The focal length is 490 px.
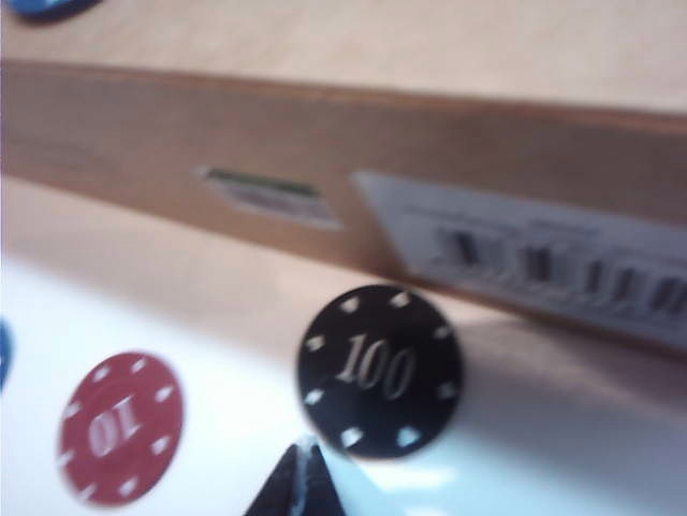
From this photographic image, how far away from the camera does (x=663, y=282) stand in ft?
0.22

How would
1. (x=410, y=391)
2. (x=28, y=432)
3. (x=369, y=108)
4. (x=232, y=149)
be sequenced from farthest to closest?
(x=28, y=432) > (x=410, y=391) > (x=232, y=149) > (x=369, y=108)

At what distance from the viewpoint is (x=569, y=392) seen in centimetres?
9.5

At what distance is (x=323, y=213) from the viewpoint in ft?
0.30

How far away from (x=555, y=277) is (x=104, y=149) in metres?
0.10

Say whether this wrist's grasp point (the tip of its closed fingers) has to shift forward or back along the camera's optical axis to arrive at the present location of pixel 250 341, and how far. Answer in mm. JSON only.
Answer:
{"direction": "forward", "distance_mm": 27}

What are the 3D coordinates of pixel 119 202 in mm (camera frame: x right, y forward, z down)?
(-71, 150, -17)

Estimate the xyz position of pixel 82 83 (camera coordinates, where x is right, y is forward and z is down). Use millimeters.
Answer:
(-44, 80, -28)

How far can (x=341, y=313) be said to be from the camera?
0.12 metres

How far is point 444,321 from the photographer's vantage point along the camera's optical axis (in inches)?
4.23

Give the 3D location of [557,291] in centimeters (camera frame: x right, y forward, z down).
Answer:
(3.5, 8.3, 0.6)

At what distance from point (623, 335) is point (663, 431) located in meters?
0.02

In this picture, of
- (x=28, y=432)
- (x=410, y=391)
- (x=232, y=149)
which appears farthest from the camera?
(x=28, y=432)

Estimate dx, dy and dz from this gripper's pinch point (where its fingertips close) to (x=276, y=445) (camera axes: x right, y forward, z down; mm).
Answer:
(-8, 15, 5)

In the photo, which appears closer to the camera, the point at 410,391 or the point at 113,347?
the point at 410,391

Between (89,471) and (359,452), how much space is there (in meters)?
0.07

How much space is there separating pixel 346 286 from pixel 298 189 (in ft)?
0.13

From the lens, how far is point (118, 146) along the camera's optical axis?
0.10 metres

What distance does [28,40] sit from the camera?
8.4 cm

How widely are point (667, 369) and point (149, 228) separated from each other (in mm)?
138

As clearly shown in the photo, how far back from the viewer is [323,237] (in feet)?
0.34

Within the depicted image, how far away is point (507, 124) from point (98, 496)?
127 millimetres

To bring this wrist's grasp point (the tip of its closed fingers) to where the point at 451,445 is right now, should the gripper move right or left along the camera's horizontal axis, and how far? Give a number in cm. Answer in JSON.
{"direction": "right", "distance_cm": 2.9}

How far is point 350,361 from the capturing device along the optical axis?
11.1cm

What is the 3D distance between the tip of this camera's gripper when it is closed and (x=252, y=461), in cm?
2.2

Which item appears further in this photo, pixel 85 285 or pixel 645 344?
pixel 85 285

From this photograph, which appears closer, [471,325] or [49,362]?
[471,325]
